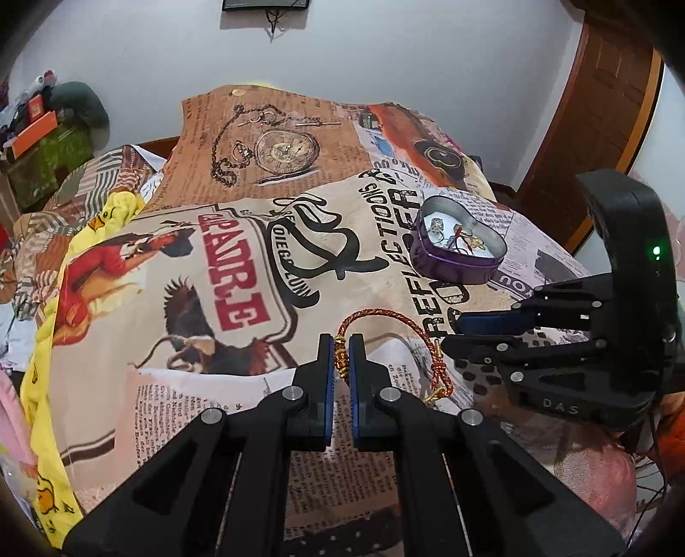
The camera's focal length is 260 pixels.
[request] Which object, the spot at x=380, y=182 or the spot at x=233, y=379, has more distance to the camera? Answer in a sentence.
[reply] The spot at x=380, y=182 is more distant.
[request] Which lies at the greater depth: the printed bedspread at x=180, y=266 or the spot at x=411, y=256? Answer in a sentence.
[reply] It's the spot at x=411, y=256.
[request] Depth estimate for the spot at x=163, y=91, please. Tell me briefly.
[reply] About 82.8 cm from the camera.
